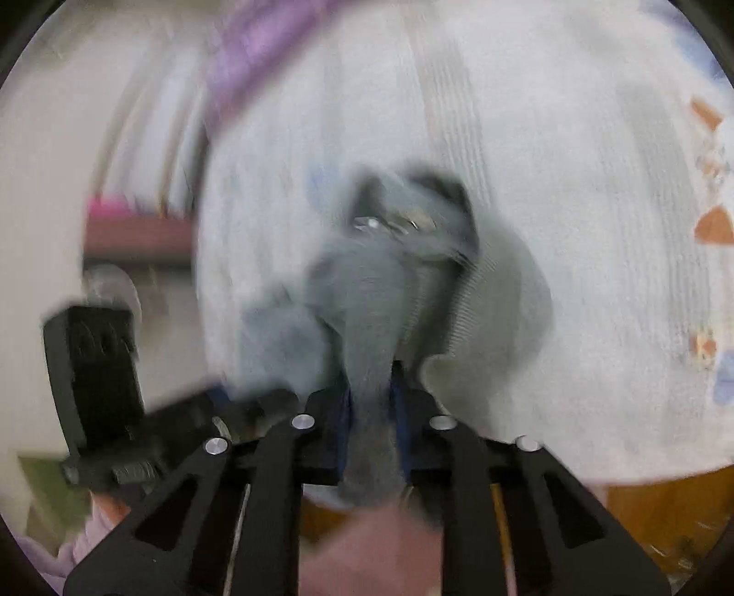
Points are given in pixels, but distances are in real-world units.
**Question:** What is the direct line distance between point (559, 105) and point (493, 82)?
**Answer:** approximately 0.10 m

**Question:** What is the direct line distance between point (137, 219) and point (529, 159)?
**Answer:** approximately 1.87 m

**Question:** What is the direct line distance between point (213, 121) and point (363, 61)?
**Answer:** approximately 0.82 m

**Question:** Farther one, point (363, 61) or point (529, 159)?
**Answer:** point (363, 61)

**Question:** How much more remote from the camera is point (213, 121) than point (493, 82)?
**Answer:** approximately 0.60 m

